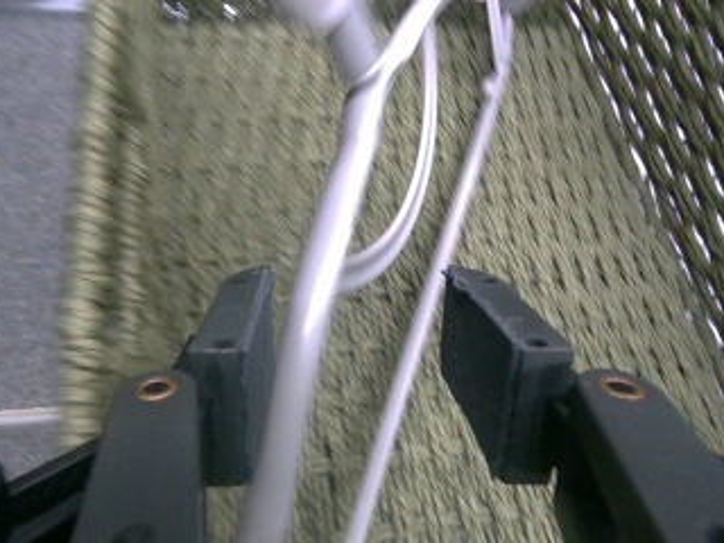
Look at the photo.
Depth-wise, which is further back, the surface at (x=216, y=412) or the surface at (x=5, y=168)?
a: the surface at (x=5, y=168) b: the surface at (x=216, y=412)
a
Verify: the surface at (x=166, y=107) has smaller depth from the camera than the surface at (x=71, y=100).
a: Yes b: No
a
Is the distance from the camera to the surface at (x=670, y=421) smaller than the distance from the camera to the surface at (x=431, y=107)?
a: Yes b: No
a
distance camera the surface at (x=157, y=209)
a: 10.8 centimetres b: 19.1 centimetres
b
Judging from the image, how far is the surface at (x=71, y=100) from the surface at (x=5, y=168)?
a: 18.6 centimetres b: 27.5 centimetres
a
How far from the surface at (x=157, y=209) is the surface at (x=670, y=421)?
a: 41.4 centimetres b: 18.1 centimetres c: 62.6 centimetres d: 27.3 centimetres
b
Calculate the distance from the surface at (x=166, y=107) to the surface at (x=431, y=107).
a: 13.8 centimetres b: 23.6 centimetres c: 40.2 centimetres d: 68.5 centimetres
a
